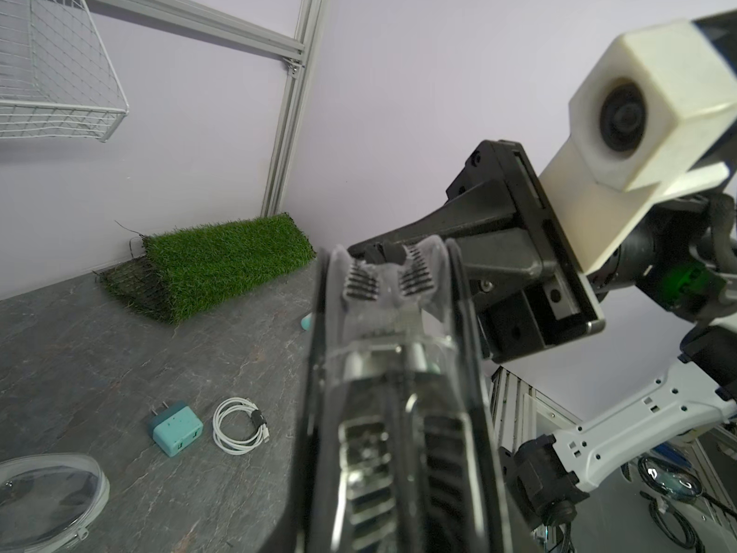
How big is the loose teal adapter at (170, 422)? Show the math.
Physical size ≈ 5.5 cm
Edges: (160, 408), (188, 444)
Size in pixels = √((188 - 160)² + (444 - 408)²) = 46 px
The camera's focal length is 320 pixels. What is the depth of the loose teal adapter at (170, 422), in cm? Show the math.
Depth = focal length × physical size / size in pixels = 320 × 5.5 / 46 = 38.3 cm
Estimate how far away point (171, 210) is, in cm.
62.5
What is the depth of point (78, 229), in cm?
49.8
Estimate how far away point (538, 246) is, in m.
0.121
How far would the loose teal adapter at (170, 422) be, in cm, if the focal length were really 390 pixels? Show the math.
Depth = focal length × physical size / size in pixels = 390 × 5.5 / 46 = 46.6 cm
